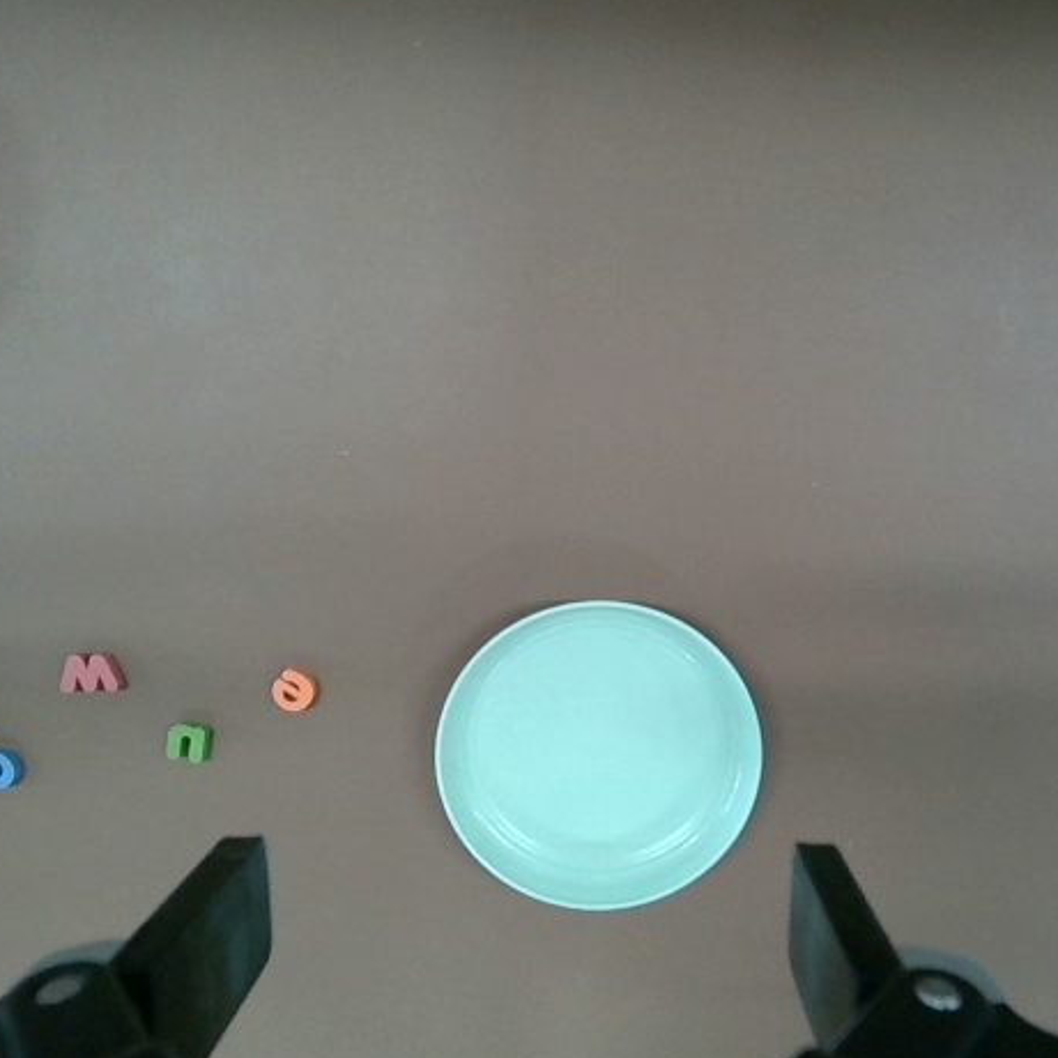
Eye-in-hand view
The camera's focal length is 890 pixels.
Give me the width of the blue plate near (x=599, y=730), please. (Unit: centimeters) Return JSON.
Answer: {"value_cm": 19.9}
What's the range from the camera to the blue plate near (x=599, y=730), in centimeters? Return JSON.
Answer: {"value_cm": 55.8}
